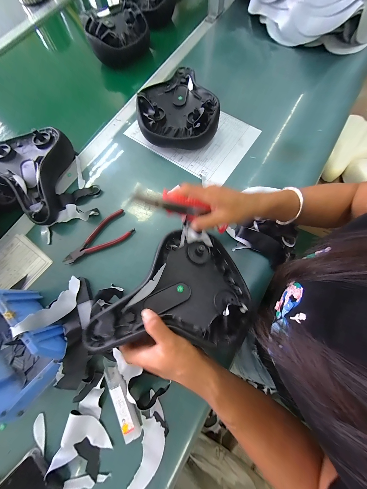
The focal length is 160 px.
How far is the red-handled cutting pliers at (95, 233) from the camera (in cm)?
34.9
